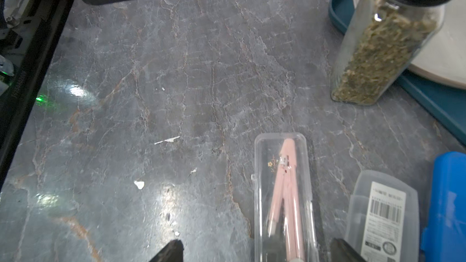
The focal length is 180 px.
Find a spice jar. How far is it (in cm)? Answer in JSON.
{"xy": [399, 12], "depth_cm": 10.5}
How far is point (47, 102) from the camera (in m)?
0.21
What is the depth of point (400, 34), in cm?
11.4
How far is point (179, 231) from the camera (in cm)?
15.4
